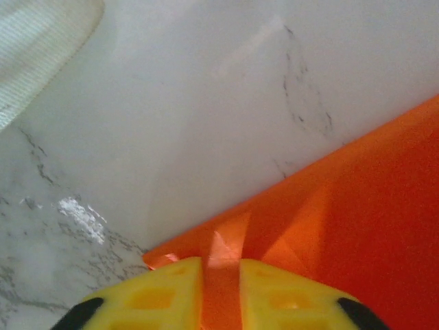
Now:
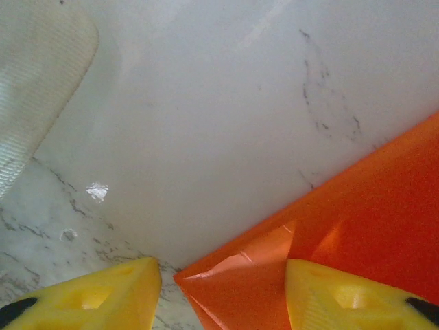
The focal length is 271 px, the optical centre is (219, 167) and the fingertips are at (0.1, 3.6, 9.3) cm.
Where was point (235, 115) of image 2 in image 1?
[218, 99]
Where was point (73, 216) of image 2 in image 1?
[38, 183]
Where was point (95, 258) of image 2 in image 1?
[56, 230]
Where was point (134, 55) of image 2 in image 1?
[132, 25]
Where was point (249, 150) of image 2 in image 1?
[228, 134]
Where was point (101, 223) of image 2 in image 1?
[69, 193]
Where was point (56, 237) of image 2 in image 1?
[16, 204]
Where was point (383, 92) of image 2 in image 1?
[354, 92]
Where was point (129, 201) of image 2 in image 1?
[101, 174]
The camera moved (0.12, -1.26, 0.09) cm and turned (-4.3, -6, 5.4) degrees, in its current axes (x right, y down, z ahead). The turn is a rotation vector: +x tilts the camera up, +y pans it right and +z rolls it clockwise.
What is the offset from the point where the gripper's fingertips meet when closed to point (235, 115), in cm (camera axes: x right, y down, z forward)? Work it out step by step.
Same point in image 1: (218, 99)
Lens distortion: small
With the camera's turn undone = (218, 99) rotated by (4.3, 6, -5.4) degrees = (239, 76)
Parallax in y = 76 − 115 = -39 px
Pixels from centre = 76 − 167 = -91 px
Depth = (focal length × move down − pixels from centre × move ahead) / parallax = (271 × (-1.26) − (-91) × 0.09) / (-39) = (-341.46 − (-8.19)) / (-39) = -333.27 / (-39) = 8.5 cm
Right of the camera = (x − centre x) × depth / focal length = (235 − 219) × 8.5 / 271 = 0.5 cm
Down from the camera = (y − centre y) × depth / focal length = (115 − 167) × 8.5 / 271 = -1.6 cm
From the fingertips = (right, down, depth) − fingertips = (0.5, -1.6, 8.5) − (0.1, 3.6, 9.3) = (0.4, -5.2, -0.8) cm
Would closing now pinch that exact spot? no
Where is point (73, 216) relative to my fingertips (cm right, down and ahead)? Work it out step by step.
Same point in image 1: (38, 183)
Lens distortion: small
With the camera's turn undone = (38, 183) rotated by (4.3, 6, -5.4) degrees = (78, 177)
Parallax in y = 177 − 216 = -39 px
Pixels from centre = 177 − 167 = 10 px
Depth = (focal length × move down − pixels from centre × move ahead) / parallax = (271 × (-1.26) − 10 × 0.09) / (-39) = (-341.46 − 0.9) / (-39) = -342.36 / (-39) = 8.8 cm
Right of the camera = (x − centre x) × depth / focal length = (73 − 219) × 8.8 / 271 = -4.7 cm
Down from the camera = (y − centre y) × depth / focal length = (216 − 167) × 8.8 / 271 = 1.6 cm
From the fingertips = (right, down, depth) − fingertips = (-4.7, 1.6, 8.8) − (0.1, 3.6, 9.3) = (-4.8, -2.0, -0.5) cm
Would closing now pinch that exact spot? no
